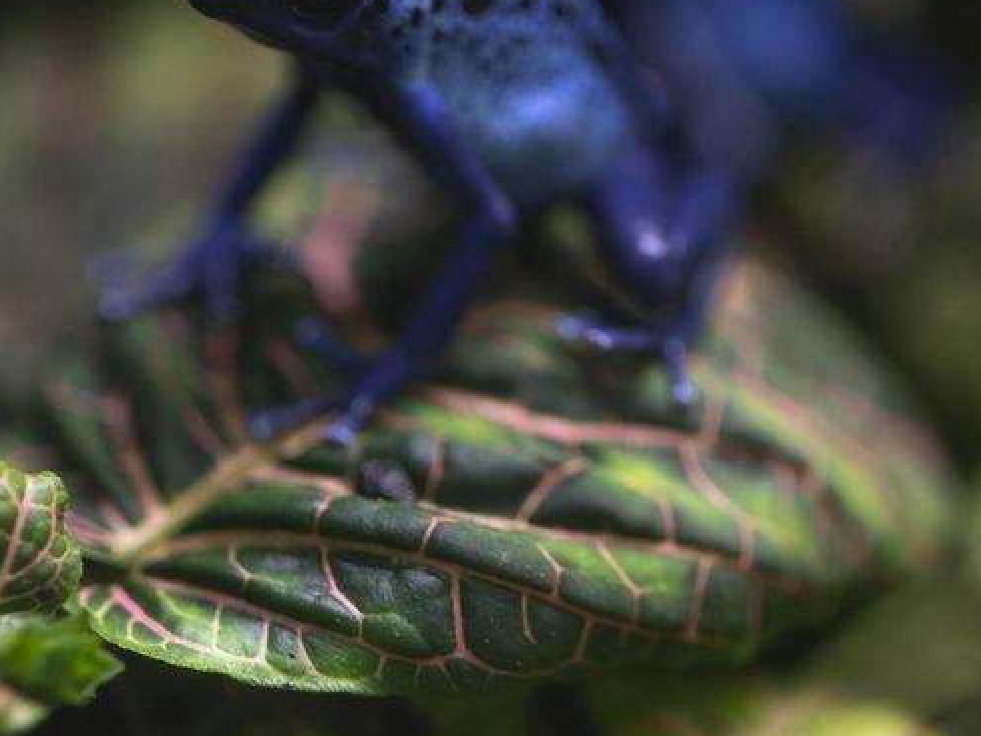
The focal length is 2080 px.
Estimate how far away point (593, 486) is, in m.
0.105
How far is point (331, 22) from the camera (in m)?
0.102
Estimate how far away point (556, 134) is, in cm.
11.1
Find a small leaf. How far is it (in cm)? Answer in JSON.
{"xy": [484, 496], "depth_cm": 10.5}
